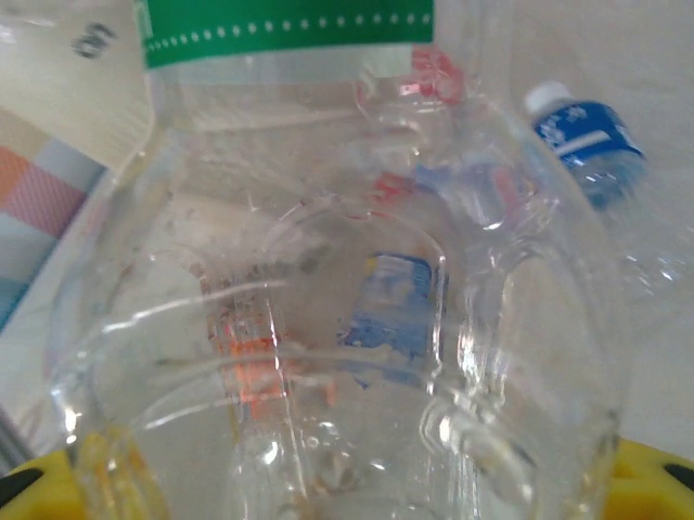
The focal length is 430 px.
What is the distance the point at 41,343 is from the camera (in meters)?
0.561

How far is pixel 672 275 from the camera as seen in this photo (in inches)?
10.22

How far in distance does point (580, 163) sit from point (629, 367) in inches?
4.93

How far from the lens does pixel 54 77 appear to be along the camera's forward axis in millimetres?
247

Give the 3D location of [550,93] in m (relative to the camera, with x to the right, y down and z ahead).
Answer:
(0.149, -0.120, 0.302)

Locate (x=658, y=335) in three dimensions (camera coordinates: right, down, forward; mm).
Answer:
(188, 44, 250)

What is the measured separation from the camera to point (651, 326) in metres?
0.254

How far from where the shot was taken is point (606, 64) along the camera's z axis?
1.126 feet

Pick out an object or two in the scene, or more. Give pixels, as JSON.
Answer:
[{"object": "green-label bottle", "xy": [325, 271]}]

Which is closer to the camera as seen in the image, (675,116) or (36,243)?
(675,116)

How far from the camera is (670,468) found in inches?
2.42

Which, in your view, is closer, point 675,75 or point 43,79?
point 43,79

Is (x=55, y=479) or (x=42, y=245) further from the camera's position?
(x=42, y=245)

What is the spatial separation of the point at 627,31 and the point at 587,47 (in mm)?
29

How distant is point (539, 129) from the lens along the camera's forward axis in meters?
0.281

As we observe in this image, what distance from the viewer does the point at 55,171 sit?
685mm

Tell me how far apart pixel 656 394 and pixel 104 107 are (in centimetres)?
37.5

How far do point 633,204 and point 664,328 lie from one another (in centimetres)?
8.8
